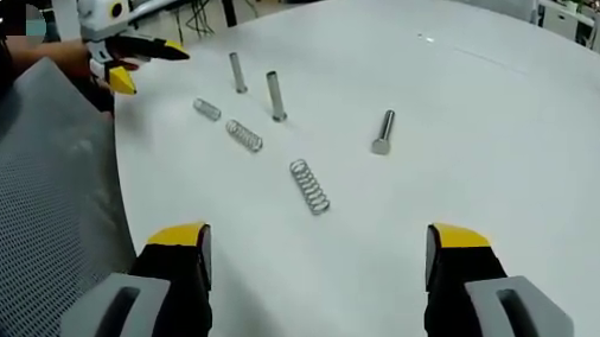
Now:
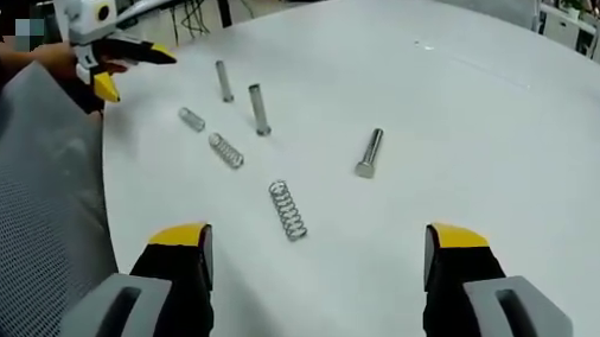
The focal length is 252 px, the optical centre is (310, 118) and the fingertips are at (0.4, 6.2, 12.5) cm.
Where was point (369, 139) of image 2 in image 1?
[382, 119]
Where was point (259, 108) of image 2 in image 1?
[275, 95]
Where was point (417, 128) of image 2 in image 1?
[425, 111]
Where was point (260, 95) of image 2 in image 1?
[277, 82]
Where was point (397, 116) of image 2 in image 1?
[406, 100]
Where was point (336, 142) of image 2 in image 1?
[350, 124]
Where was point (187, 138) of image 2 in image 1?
[203, 127]
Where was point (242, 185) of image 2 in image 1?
[261, 168]
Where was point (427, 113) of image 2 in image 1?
[433, 97]
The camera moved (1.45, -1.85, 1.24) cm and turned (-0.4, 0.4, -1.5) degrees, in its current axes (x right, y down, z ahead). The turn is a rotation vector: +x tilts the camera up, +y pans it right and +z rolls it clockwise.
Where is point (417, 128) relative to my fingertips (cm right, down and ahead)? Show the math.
Match in image 1: (425, 111)
Lens distortion: too large to triangulate
Estimated depth ≈ 26.3 cm
Right of the camera ≈ 12.0 cm
Down from the camera ≈ 1.2 cm
Offset = (right, down, depth) - fingertips = (12.0, 1.2, 26.3) - (0.4, 6.2, 12.5) = (11.6, -5.0, 13.8) cm
Between the fingers? no
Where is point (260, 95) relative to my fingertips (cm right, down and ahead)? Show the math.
Match in image 1: (277, 82)
Lens distortion: small
Corrected for the turn = (277, 82) rotated by (0.4, -0.4, 1.5) degrees = (276, 79)
Disparity in x = 276 - 260 = 16 px
Pixels from centre = 276 - 310 = -34 px
Depth = (focal length · move right - pixels from centre · move ahead) / disparity = (252 · 1.45 - (-34) · 1.24) / 16 = (365.4 - (-42.16)) / 16 = 407.56 / 16 = 25.5 cm
Right of the camera = (x - centre x) · depth / focal length = (260 - 310) · 25.5 / 252 = -5.1 cm
Down from the camera = (y - centre y) · depth / focal length = (95 - 118) · 25.5 / 252 = -2.3 cm
Offset = (right, down, depth) - fingertips = (-5.1, -2.3, 25.5) - (0.4, 6.2, 12.5) = (-5.5, -8.5, 13.0) cm
Between the fingers? no
